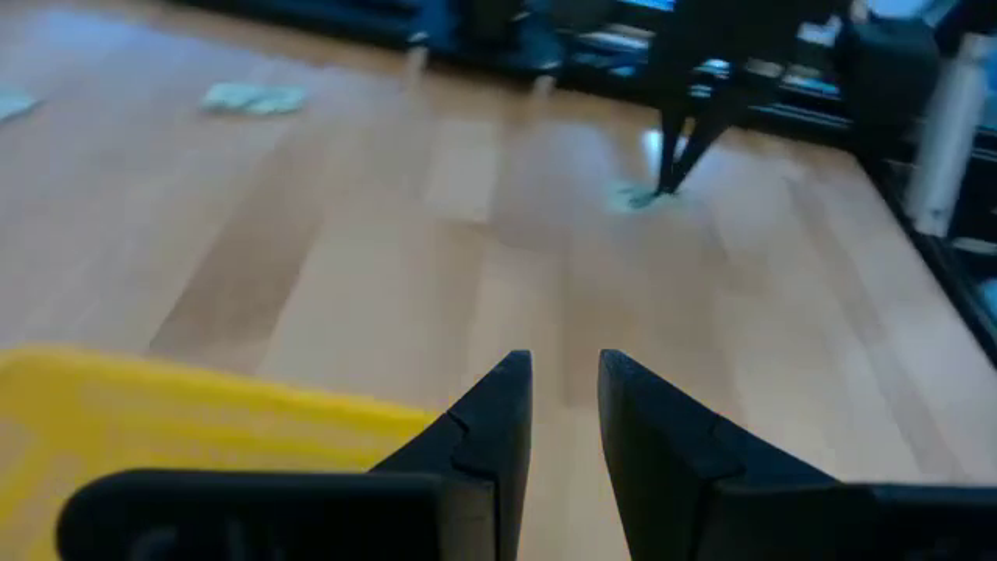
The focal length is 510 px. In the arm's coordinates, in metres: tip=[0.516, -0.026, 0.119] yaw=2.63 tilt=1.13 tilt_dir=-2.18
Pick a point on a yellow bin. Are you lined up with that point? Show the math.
Yellow bin: pixel (105, 415)
Going straight down, the gripper lands at: (464, 544)
Error right in the image ≈ -0.129 m
Error up in the image ≈ 0.022 m
Image right, in the arm's axes = (cos(yaw), sin(yaw)) = (cos(2.63), sin(2.63)) = (-0.872, 0.490)
Image up, in the arm's axes = (-sin(yaw), cos(yaw)) = (-0.490, -0.872)
Move = error right * image right + error up * image up = -0.129 * (-0.872, 0.490) + 0.022 * (-0.490, -0.872) = (0.102, -0.082) m
Target = tip + move = (0.516, -0.026) + (0.102, -0.082) = (0.618, -0.108) m
Length of the move = sqrt(0.102^2 + (-0.082)^2) = 0.131 m
Lined up (within 0.02 m)? 0.131 >= 0.02, so no
